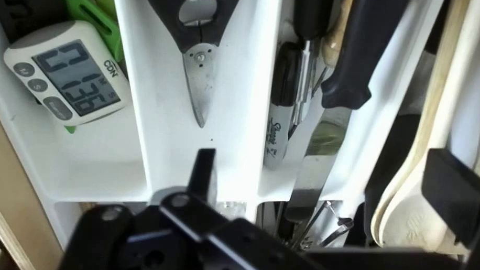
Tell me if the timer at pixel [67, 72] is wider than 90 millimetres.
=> no
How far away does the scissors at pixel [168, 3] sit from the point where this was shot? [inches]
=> Depth: 9.2 inches.
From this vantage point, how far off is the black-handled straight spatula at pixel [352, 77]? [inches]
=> The black-handled straight spatula at pixel [352, 77] sits about 9.5 inches away.
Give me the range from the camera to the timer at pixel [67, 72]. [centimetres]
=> Its depth is about 26.7 centimetres.
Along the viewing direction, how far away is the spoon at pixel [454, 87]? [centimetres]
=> 25.6 centimetres or so.
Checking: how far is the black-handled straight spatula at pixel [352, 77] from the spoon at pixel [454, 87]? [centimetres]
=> It's about 7.3 centimetres.
